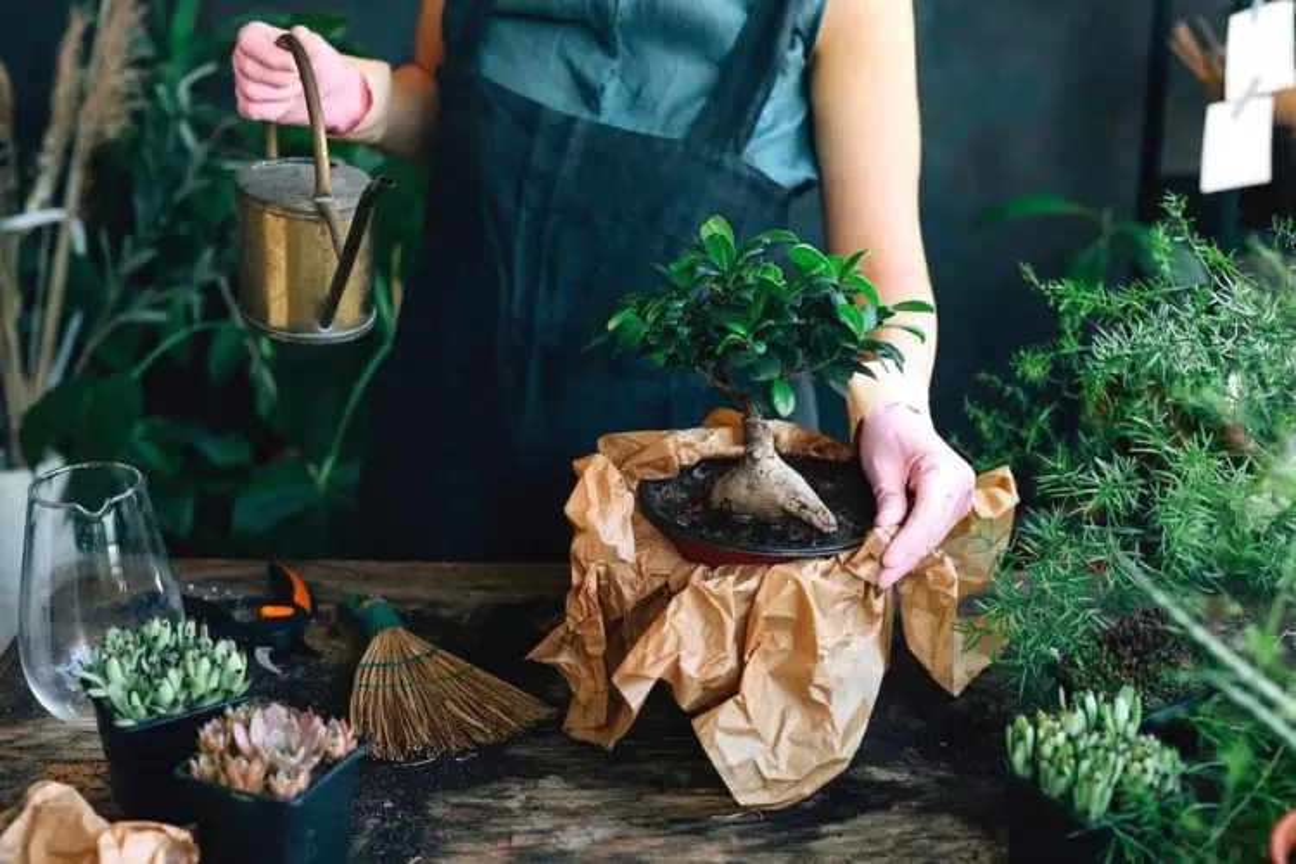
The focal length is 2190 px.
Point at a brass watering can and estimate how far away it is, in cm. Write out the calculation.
Pixel: (304, 237)
Edges: (287, 33), (311, 341)
Size in the image = √((311 − 287)² + (341 − 33)²) = 309 px
Physical size ≈ 26.3 cm
Depth = focal length × physical size ÷ size in the image = 2190 × 26.3 ÷ 309 = 186.4 cm
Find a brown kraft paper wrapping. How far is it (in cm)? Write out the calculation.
Pixel: (754, 621)
Edges: (567, 607), (996, 645)
Size in the image = √((996 − 567)² + (645 − 607)²) = 431 px
Physical size ≈ 34.6 cm
Depth = focal length × physical size ÷ size in the image = 2190 × 34.6 ÷ 431 = 175.8 cm
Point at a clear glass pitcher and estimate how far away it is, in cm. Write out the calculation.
Pixel: (85, 576)
Edges: (54, 714), (109, 462)
Size in the image = √((109 − 54)² + (714 − 462)²) = 258 px
Physical size ≈ 21.2 cm
Depth = focal length × physical size ÷ size in the image = 2190 × 21.2 ÷ 258 = 180.0 cm
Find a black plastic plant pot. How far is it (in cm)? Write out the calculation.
Pixel: (756, 550)
Edges: (645, 517), (873, 514)
Size in the image = √((873 − 645)² + (517 − 514)²) = 228 px
Physical size ≈ 19.0 cm
Depth = focal length × physical size ÷ size in the image = 2190 × 19.0 ÷ 228 = 182.5 cm
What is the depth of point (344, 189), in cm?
185.0
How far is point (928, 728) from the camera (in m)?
1.843
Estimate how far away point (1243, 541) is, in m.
1.724
